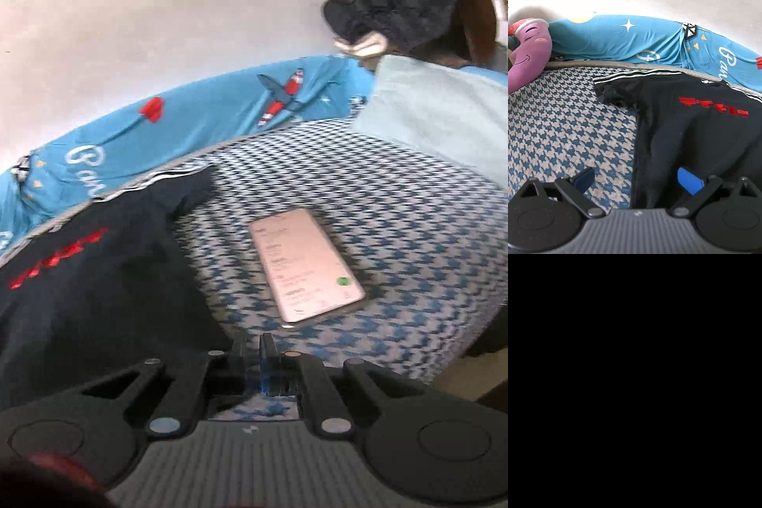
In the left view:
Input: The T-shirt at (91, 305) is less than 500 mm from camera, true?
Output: Yep.
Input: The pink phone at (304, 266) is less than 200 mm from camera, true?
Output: Nope.
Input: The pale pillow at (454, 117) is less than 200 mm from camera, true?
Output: Nope.
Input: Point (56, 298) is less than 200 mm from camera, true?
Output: Nope.
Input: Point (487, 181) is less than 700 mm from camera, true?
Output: Yep.
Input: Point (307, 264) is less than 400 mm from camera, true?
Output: Yep.
